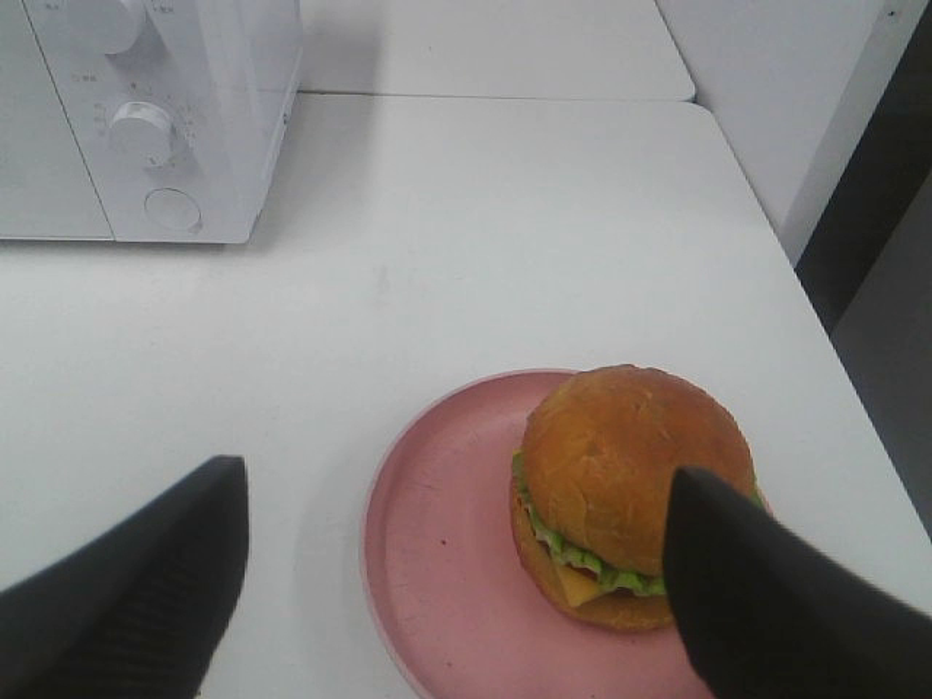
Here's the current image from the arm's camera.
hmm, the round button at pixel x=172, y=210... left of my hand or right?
Left
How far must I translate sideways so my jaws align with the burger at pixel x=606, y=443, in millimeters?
Right: 62 millimeters
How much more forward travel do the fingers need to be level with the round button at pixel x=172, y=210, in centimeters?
Approx. 38.6 centimeters
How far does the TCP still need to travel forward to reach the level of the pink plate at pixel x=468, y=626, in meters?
Approx. 0.171 meters
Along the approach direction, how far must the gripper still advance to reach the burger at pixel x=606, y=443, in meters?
Approx. 0.166 meters
